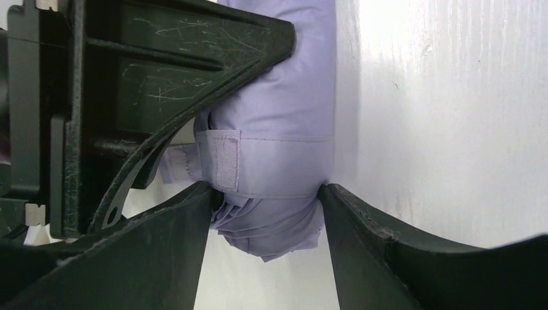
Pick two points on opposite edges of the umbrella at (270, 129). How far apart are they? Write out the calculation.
True span ≈ 7.2 cm
Endpoints: (194, 128), (333, 131)
Apparent span = √((333 - 194)² + (131 - 128)²) = 139 px
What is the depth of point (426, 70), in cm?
15.0
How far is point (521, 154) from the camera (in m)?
0.15
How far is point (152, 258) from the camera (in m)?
0.08
